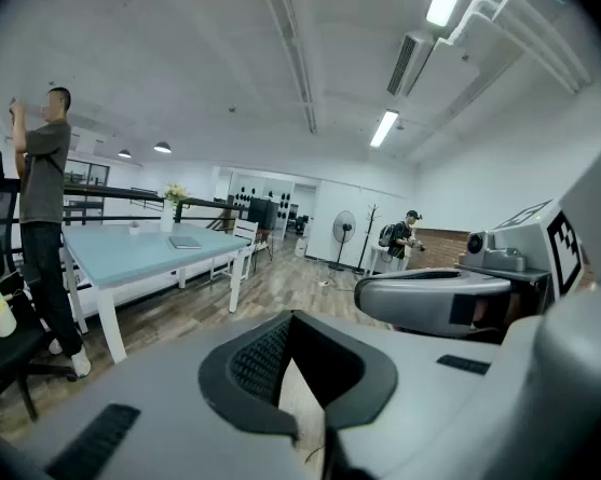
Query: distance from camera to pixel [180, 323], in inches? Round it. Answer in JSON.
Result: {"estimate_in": 44}
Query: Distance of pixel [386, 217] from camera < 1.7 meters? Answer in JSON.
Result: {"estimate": false}
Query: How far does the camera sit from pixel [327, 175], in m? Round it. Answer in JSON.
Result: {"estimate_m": 3.96}
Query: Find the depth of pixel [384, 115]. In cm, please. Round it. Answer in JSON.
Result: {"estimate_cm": 194}
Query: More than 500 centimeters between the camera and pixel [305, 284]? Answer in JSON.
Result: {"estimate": false}
